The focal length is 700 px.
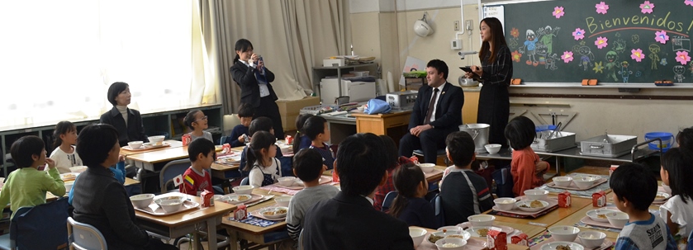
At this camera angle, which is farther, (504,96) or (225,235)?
(504,96)

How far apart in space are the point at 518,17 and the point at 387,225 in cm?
602

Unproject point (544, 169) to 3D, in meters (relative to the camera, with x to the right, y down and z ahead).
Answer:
(1.29, 0.29, 4.53)

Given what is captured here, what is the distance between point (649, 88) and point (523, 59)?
4.55ft

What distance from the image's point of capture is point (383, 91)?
9.10 meters

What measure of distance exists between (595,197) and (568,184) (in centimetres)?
59

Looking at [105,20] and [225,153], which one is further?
[105,20]

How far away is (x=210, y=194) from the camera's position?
367 cm

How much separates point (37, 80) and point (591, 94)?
5.60 metres

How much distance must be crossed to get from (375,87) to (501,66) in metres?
2.97

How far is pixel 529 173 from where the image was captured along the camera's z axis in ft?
14.1

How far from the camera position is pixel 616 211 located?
324cm

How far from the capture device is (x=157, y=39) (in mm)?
7731

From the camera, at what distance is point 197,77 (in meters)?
8.00

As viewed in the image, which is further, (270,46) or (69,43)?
(270,46)

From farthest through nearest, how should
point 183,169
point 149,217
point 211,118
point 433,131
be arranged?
1. point 211,118
2. point 433,131
3. point 183,169
4. point 149,217

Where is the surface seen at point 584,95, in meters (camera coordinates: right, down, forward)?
(2.53, -0.32, 7.41)

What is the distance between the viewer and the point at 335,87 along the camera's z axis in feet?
28.8

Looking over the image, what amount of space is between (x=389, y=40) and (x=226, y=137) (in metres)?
3.27

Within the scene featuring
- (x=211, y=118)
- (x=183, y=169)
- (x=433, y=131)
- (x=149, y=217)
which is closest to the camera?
(x=149, y=217)

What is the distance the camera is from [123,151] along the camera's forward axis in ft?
19.9

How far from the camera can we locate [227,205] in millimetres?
3723

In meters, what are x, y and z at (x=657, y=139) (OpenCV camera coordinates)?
(1.96, 0.09, 4.37)
